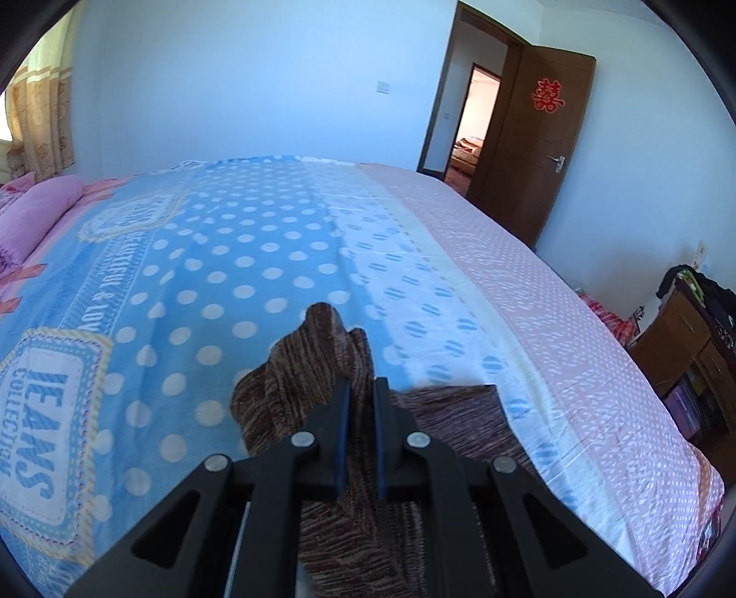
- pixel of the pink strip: (552, 312)
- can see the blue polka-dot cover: True.
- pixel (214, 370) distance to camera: 28.0 cm.
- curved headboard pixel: Can't see any curved headboard.
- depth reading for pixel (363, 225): 58.5 cm.
